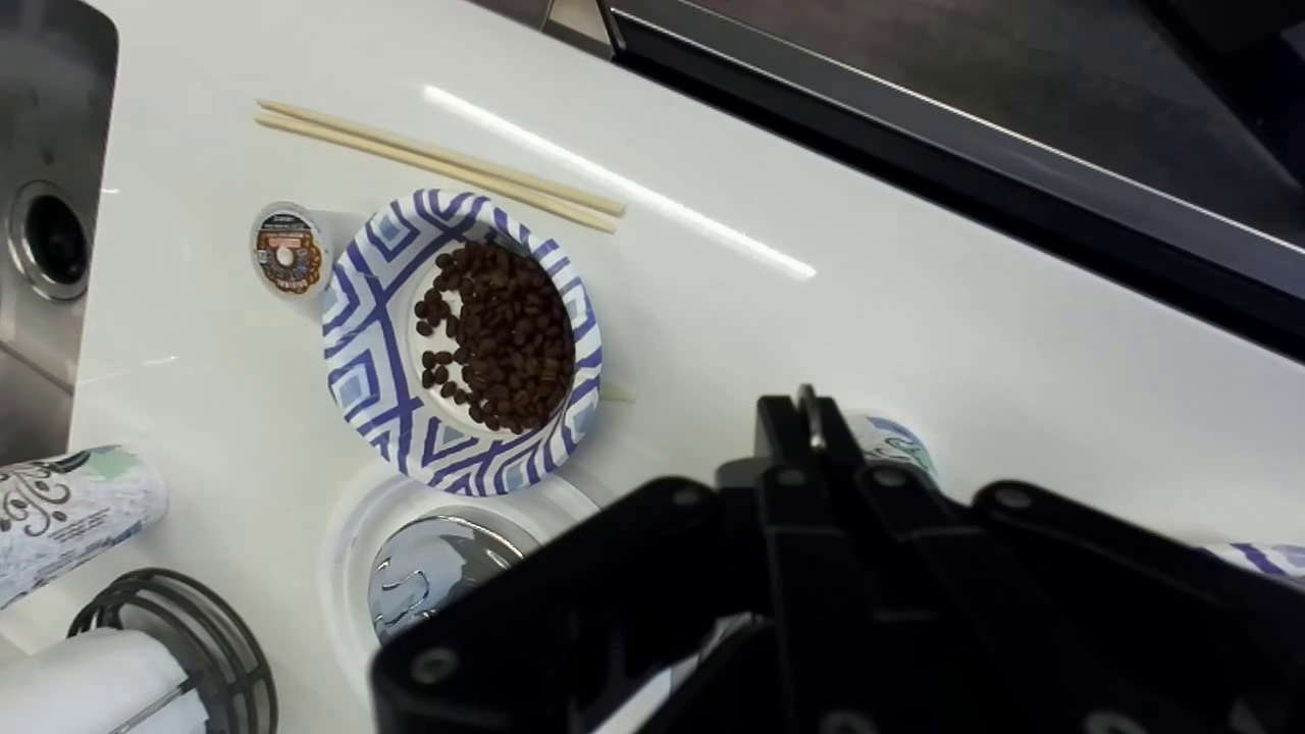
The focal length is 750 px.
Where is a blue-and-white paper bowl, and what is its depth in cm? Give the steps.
Location: (469, 460)
Edges: (334, 266), (589, 426)
Apparent size = √((589 - 334)² + (426 - 266)²) = 301 px
True size ≈ 14.9 cm
Distance from the camera = focal length · true size / apparent size = 750 · 14.9 / 301 = 37.1 cm
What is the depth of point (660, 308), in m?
0.367
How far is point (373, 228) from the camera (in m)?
0.360
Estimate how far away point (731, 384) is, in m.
0.363
